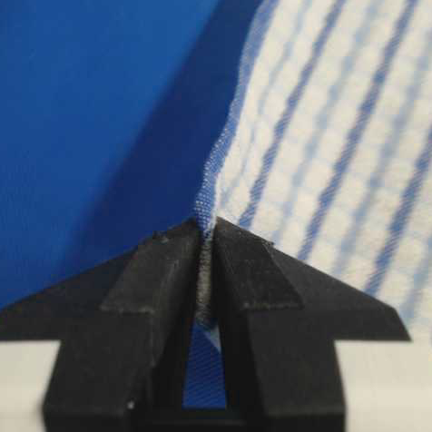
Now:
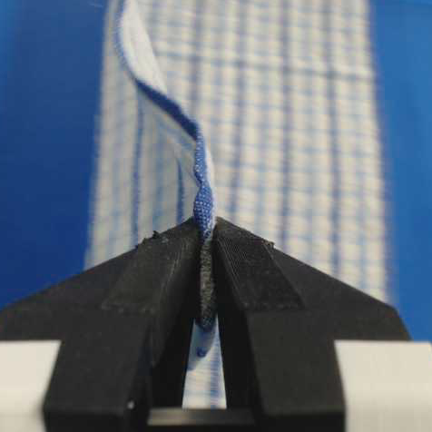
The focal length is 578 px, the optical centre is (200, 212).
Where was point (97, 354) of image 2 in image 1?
on the gripper
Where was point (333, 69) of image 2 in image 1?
out of view
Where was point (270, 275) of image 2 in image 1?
on the gripper
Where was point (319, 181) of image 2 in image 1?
out of view
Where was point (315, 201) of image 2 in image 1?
out of view
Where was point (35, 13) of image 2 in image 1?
out of view
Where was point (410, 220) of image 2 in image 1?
out of view
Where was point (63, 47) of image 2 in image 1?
out of view
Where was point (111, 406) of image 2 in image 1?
on the gripper
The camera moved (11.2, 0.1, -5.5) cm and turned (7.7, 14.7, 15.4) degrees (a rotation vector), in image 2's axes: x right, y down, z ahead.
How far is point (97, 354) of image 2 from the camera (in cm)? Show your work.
Match in image 1: it moves with the camera, so can't triangulate
Estimated depth ≈ 7.7 cm
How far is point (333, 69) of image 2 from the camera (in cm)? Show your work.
Match in image 1: out of view, so can't triangulate
Estimated depth ≈ 34.7 cm
